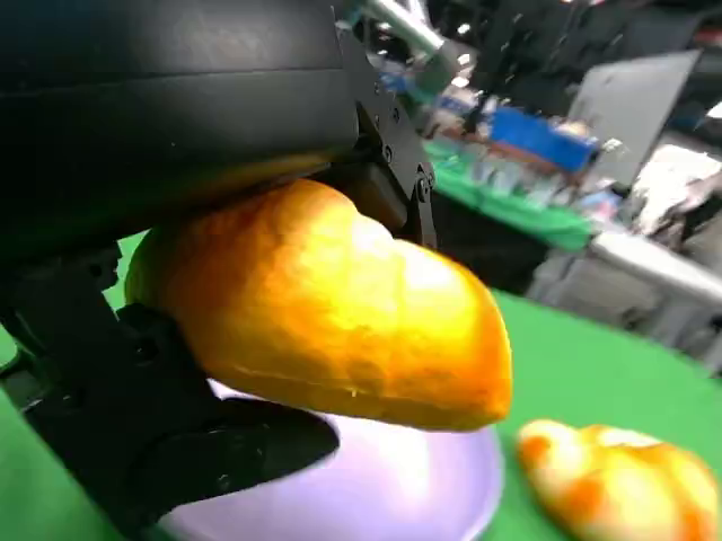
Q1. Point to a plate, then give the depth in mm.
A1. <372, 497>, 200mm

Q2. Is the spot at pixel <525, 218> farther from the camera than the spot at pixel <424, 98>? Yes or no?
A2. No

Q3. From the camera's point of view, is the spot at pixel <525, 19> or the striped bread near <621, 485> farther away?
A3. spot at pixel <525, 19>

